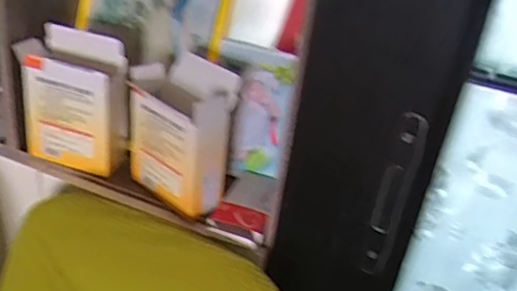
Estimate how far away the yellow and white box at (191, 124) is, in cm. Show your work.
Edges: (188, 51), (189, 217)
Actual size ≈ 21.5 cm
Size in the image = sqrt((189 - 188)^2 + (217 - 51)^2) = 166 px
Focal length ≈ 530 px
Distance from the camera = focal length * actual size / size in the image = 530 * 21.5 / 166 = 68.6 cm
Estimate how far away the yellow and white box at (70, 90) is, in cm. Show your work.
Edges: (72, 27), (72, 168)
Actual size ≈ 19.5 cm
Size in the image = 168 - 27 = 141 px
Distance from the camera = focal length * actual size / size in the image = 530 * 19.5 / 141 = 73.3 cm
